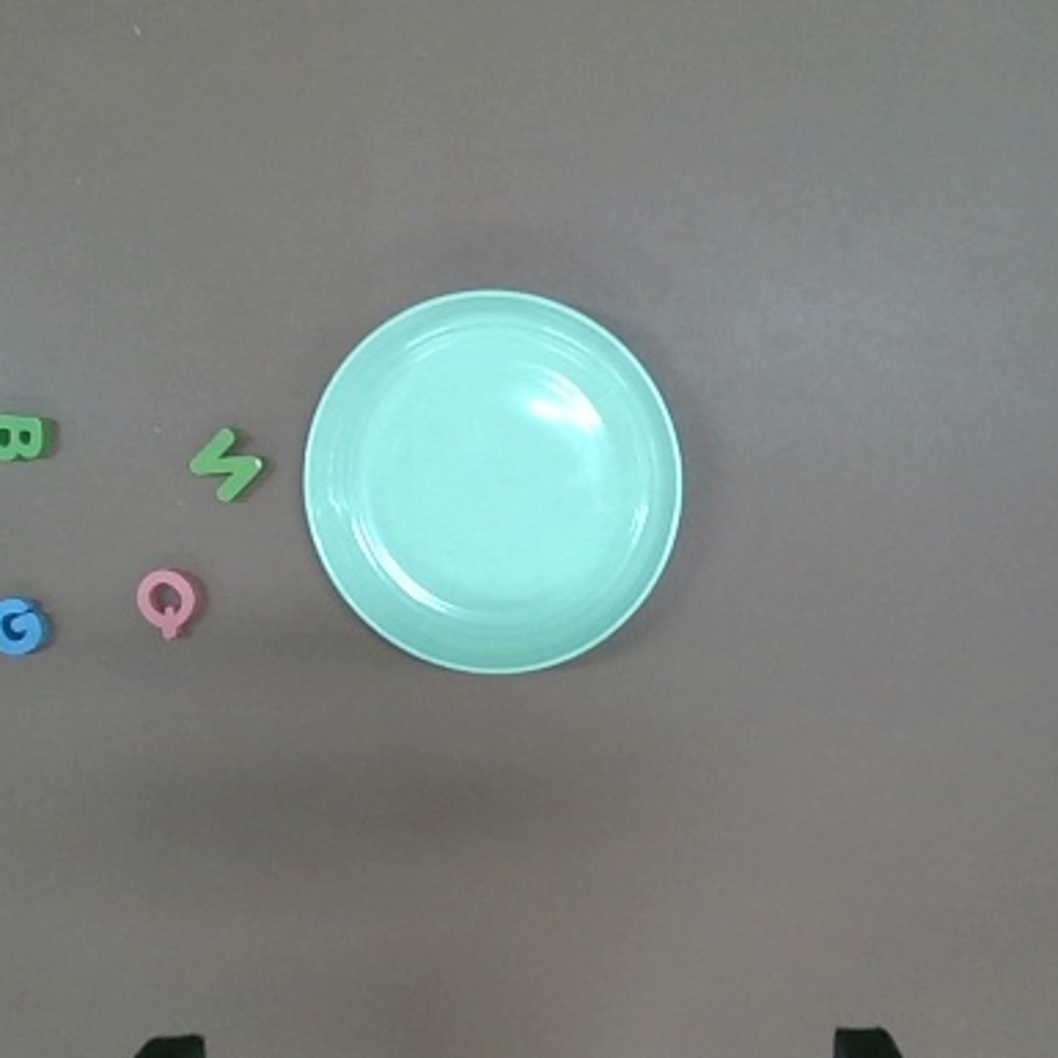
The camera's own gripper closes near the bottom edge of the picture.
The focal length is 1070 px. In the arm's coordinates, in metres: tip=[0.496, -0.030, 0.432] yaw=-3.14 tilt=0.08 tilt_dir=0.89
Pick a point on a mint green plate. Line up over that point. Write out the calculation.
Mint green plate: at (490, 460)
Where the gripper would land: (602, 638)
Gap right in the image ≈ -0.060 m
Gap up in the image ≈ 0.094 m
Image right, in the arm's axes = (cos(yaw), sin(yaw)) = (cos(-3.14), sin(-3.14)) = (-1.000, -0.002)
Image up, in the arm's axes = (-sin(yaw), cos(yaw)) = (0.002, -1.000)
Move = gap right × image right + gap up × image up = -0.060 × (-1.000, -0.002) + 0.094 × (0.002, -1.000) = (0.060, -0.094) m
New position = tip + move = (0.496, -0.030) + (0.060, -0.094) = (0.556, -0.124) m
Length of the move = √(0.060² + (-0.094)²) = 0.112 m
Lined up before the move (within 0.02 m)? 0.112 ≥ 0.02, so no
